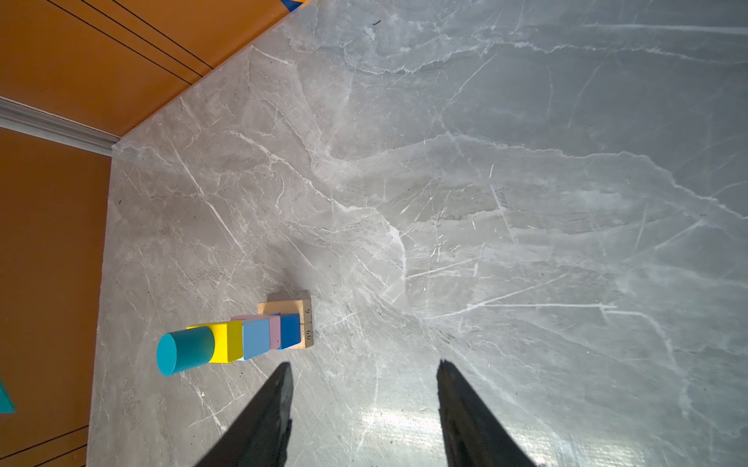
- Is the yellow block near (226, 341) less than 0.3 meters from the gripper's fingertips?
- yes
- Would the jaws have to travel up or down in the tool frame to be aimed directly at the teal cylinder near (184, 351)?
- down
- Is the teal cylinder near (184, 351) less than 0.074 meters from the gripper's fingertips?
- no
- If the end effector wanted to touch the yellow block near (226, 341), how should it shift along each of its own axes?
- 0.115 meters to the left, 0.093 meters down and 0.096 meters forward
